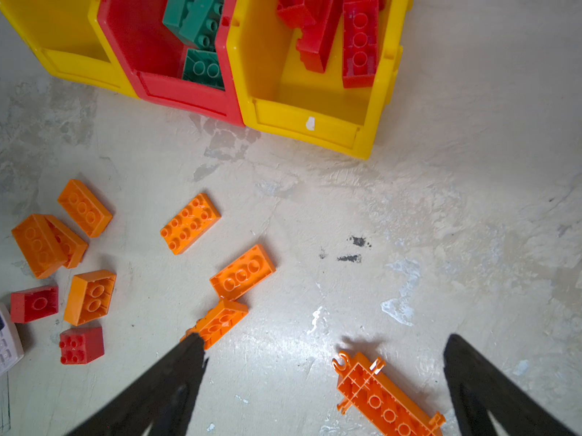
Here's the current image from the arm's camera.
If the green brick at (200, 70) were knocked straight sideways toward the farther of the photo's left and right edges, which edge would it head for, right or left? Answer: right
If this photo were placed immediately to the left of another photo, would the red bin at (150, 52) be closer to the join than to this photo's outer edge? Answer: no
